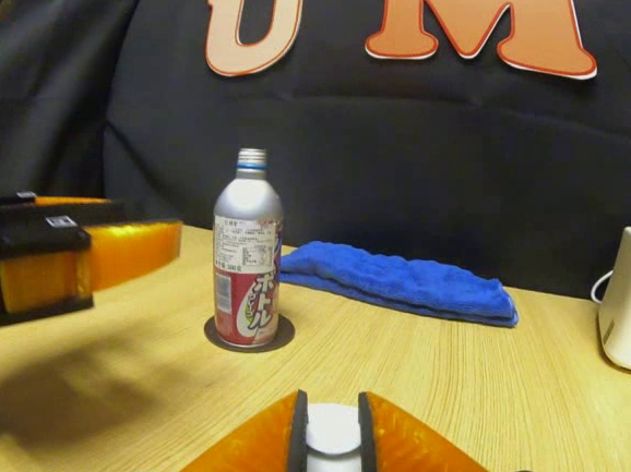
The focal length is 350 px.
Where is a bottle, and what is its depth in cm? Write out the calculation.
Position in the image: (250, 203)
Endpoints: (214, 247), (281, 247)
Size in pixels = 281 - 214 = 67 px
Real size ≈ 5.8 cm
Depth = focal length * real size / size in pixels = 350 * 5.8 / 67 = 30.3 cm
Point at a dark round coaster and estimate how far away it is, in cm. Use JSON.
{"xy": [284, 336], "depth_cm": 35.4}
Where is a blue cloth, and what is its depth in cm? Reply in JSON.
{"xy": [405, 285], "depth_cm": 46.1}
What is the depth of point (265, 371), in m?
0.288
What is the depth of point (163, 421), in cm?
20.3
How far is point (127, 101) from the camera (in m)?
0.752
